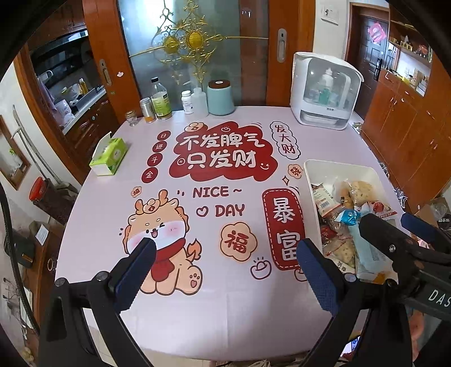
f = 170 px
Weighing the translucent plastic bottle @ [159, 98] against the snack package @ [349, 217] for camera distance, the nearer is the snack package.
